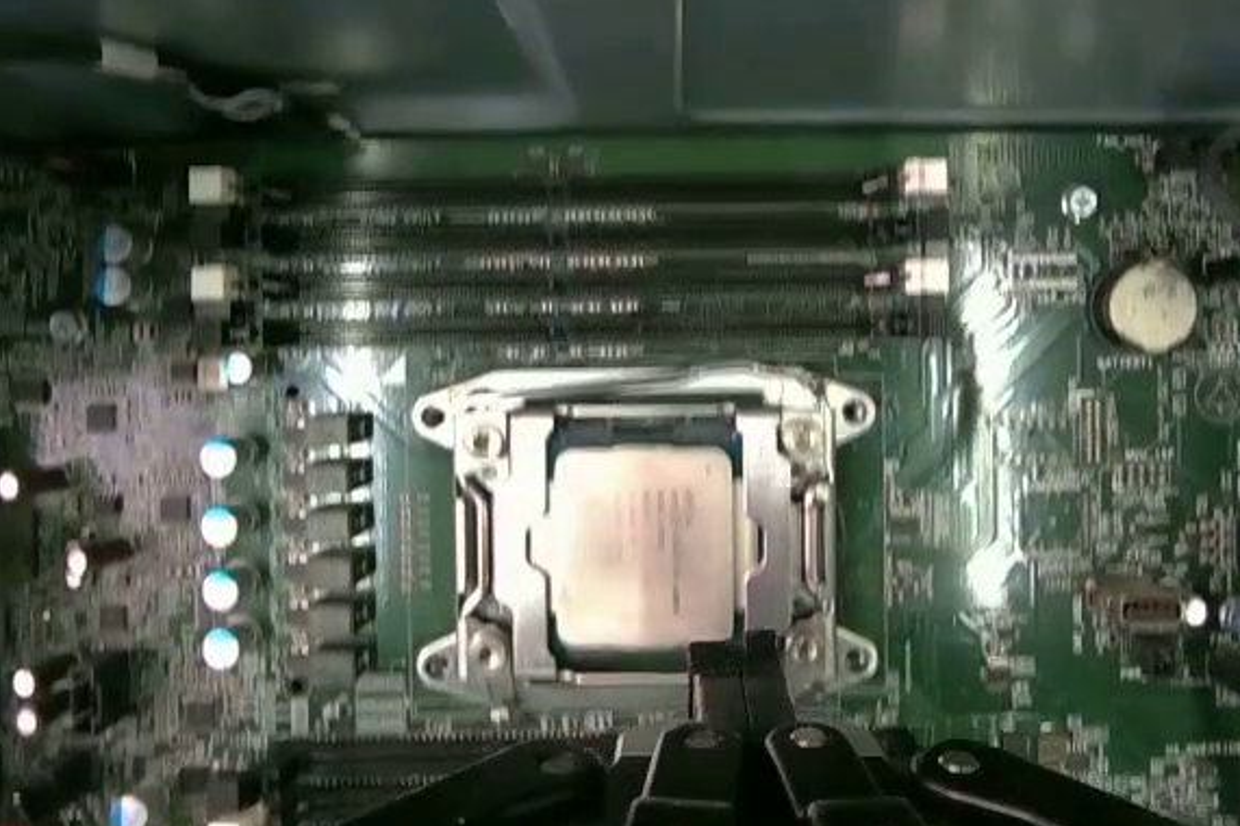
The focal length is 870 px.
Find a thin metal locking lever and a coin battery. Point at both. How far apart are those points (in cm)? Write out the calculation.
Thin metal locking lever: pixel (628, 381), depth: about 19.1 cm
Coin battery: pixel (1147, 307), depth: about 18.9 cm
Offset across the image: about 11.6 cm
Depth offset = 19.1 - 18.9 = 0.2 cm
Straight-line distance = sqrt(offset across the image^2 + depth offset^2) = sqrt(11.6^2 + 0.2^2) = 11.6 cm
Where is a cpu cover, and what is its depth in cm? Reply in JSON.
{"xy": [808, 524], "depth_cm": 18.8}
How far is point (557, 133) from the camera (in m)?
0.192
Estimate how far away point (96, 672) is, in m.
0.180
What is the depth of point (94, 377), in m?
0.191
